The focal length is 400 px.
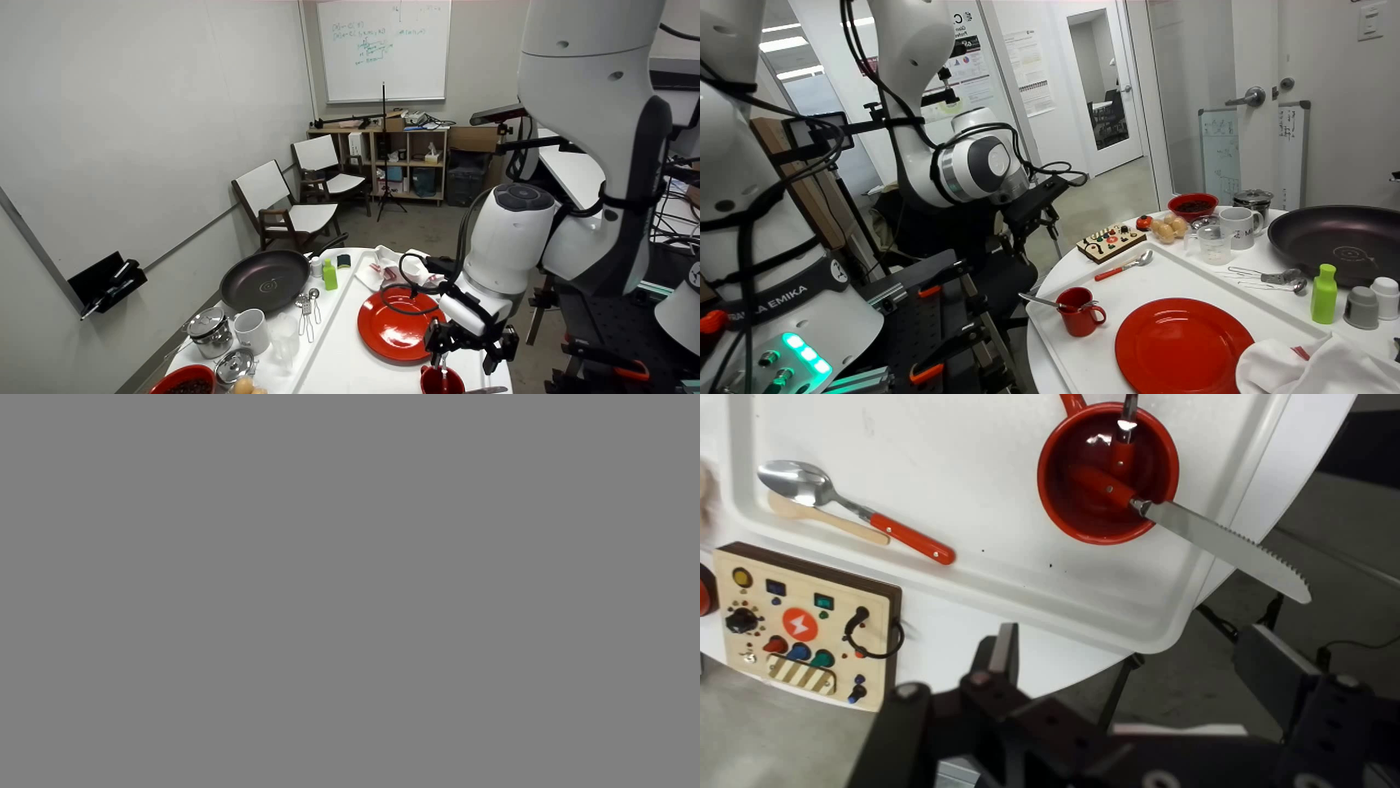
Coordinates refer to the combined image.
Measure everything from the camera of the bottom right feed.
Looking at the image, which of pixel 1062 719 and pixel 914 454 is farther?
pixel 914 454

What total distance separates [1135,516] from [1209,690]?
1.027m

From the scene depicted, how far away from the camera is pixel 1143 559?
0.354m

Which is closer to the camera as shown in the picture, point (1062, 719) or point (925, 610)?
point (1062, 719)

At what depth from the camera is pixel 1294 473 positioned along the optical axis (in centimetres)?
31.6

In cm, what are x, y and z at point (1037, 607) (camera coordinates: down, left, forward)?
(1.4, 1.1, 36.8)

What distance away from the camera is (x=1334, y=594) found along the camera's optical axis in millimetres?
1053

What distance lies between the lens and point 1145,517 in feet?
0.900

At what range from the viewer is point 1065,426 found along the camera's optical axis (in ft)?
0.846

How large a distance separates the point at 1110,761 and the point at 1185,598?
28.5cm

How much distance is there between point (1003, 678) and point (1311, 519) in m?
1.113

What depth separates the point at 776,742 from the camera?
4.931ft

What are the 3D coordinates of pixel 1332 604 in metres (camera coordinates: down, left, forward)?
(0.032, -0.750, 1.062)

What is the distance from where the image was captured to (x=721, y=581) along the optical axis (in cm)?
38.5

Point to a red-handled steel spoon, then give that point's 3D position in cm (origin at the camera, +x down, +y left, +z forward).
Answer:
[889,528], at (-5.9, 14.6, 36.8)

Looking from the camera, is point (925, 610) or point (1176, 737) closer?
point (1176, 737)

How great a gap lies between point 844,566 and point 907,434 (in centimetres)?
14.0

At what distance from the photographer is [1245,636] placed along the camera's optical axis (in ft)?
0.511

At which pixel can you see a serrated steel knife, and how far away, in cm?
(1191, 525), 25.0 cm
